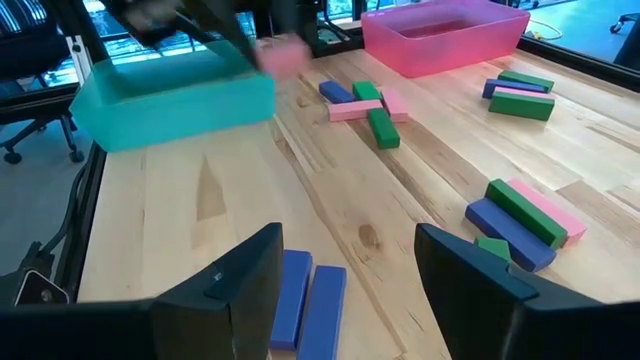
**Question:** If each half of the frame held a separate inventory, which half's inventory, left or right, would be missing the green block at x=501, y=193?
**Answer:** Left.

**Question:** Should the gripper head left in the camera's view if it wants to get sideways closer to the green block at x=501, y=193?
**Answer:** No.

